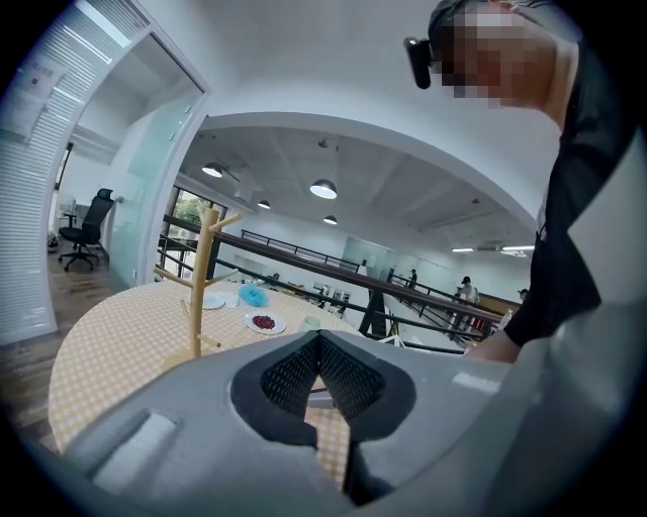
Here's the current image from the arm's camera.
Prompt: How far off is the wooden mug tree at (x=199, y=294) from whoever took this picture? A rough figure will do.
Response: 21 cm.

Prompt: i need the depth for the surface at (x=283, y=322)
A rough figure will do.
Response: 57 cm.

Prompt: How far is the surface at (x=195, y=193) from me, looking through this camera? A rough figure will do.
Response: 397 cm.

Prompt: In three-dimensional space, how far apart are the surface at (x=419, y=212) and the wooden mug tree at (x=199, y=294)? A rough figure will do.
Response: 623 cm.

